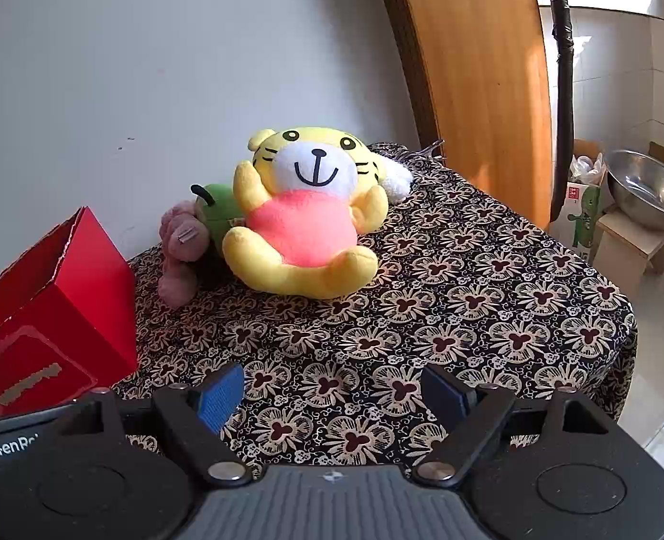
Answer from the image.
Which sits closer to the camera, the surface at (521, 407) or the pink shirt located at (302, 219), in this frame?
the surface at (521, 407)

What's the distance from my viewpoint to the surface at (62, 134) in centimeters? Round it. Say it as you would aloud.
forty centimetres

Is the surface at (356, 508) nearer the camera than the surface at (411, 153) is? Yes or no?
yes

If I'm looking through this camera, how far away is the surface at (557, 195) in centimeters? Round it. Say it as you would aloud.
seventy-two centimetres

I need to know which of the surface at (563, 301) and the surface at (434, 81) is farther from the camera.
the surface at (434, 81)

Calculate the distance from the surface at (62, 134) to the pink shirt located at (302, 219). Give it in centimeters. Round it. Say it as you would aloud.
forty-three centimetres

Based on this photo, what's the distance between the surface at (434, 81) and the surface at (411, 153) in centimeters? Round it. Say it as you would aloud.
thirteen centimetres

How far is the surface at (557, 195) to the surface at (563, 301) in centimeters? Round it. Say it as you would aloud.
sixty-four centimetres

